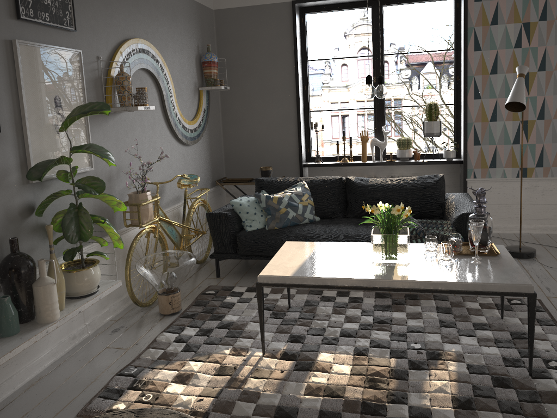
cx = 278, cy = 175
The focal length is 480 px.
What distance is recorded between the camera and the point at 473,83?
5.04 m

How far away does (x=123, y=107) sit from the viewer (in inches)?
136

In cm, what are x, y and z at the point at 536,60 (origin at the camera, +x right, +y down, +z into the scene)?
(261, -117, 487)

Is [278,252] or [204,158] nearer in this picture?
[278,252]

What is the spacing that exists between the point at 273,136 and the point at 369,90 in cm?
301

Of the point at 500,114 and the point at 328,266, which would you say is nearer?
the point at 328,266

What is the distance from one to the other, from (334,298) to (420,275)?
1.12 metres

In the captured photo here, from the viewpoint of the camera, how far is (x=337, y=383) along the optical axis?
2.48 m

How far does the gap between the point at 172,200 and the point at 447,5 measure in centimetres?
3360

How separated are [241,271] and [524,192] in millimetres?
3094

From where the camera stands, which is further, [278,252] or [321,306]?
[321,306]

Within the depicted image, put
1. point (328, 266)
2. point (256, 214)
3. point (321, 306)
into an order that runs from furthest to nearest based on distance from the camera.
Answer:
point (256, 214) → point (321, 306) → point (328, 266)

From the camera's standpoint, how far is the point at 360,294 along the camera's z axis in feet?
11.9

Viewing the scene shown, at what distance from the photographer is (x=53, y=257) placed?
8.65 ft

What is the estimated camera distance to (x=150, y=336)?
10.4 feet

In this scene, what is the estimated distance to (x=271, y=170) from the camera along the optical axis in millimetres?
5374

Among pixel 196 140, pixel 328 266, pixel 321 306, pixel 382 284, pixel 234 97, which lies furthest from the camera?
pixel 234 97

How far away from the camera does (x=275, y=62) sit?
551cm

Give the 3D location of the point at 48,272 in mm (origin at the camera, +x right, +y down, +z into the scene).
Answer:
(-1255, 529, 2629)

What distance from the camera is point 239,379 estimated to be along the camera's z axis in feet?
8.43

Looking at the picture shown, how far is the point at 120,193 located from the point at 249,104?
238 cm

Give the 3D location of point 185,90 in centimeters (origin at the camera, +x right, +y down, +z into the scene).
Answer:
(-93, -86, 483)

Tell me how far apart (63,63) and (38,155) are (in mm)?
632
